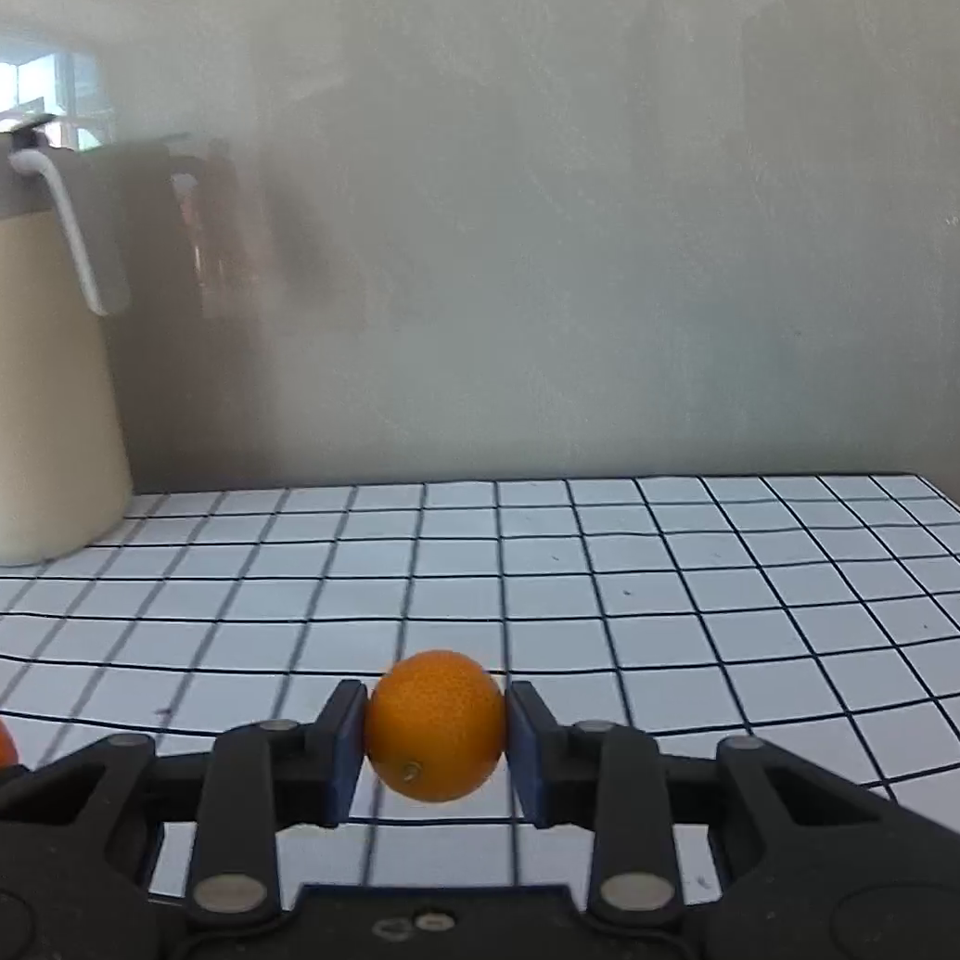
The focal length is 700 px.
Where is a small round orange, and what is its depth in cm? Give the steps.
Position in the image: (434, 716)
Endpoints: (434, 650), (434, 801)
Size in pixels = 801 - 650 = 151 px
True size ≈ 3.0 cm
Depth = focal length * true size / size in pixels = 700 * 3.0 / 151 = 13.9 cm
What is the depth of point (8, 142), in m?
0.303
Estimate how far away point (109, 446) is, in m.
0.418
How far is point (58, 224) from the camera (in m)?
0.351
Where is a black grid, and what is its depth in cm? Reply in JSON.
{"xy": [847, 620], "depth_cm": 29.3}
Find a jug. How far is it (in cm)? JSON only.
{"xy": [17, 268], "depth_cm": 33.2}
